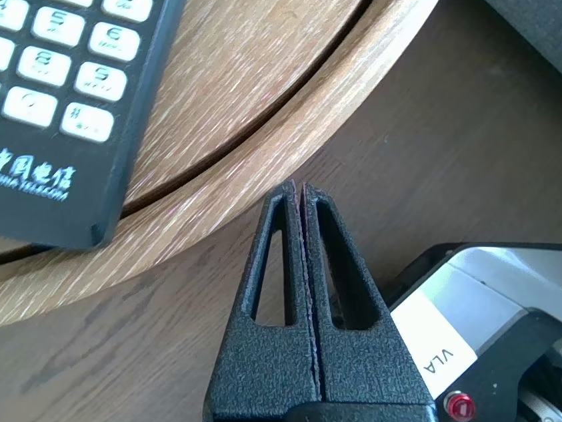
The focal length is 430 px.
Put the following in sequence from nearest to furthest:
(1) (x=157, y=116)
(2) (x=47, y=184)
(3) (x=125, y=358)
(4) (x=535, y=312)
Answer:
(2) (x=47, y=184)
(1) (x=157, y=116)
(4) (x=535, y=312)
(3) (x=125, y=358)

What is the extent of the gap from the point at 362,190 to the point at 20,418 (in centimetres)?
67.8

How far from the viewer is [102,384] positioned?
697 millimetres

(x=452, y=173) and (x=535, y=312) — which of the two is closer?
(x=535, y=312)

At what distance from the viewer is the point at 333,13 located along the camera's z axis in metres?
0.146

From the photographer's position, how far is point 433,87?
2.494ft

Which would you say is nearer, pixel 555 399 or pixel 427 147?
pixel 555 399

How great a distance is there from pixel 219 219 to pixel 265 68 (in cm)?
5.3

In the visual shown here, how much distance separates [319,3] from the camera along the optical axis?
0.479 feet

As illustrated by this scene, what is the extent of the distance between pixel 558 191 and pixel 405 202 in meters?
0.274

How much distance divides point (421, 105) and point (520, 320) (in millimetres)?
407

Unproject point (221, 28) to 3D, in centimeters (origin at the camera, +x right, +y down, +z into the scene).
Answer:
(-2.0, -6.0, 14.2)

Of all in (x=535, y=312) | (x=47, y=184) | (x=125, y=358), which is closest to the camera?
(x=47, y=184)

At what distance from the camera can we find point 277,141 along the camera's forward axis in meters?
0.130

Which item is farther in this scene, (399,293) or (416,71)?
(416,71)

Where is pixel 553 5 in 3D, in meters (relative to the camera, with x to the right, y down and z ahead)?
(0.340, -0.257, 0.551)

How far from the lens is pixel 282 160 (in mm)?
131

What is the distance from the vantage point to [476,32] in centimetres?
76.3

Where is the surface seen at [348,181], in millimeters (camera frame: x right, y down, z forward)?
(114, -50, 747)

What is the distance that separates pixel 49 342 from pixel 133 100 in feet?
2.322

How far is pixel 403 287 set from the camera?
1.655ft

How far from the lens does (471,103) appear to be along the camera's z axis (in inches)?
30.16

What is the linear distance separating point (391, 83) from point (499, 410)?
516 millimetres
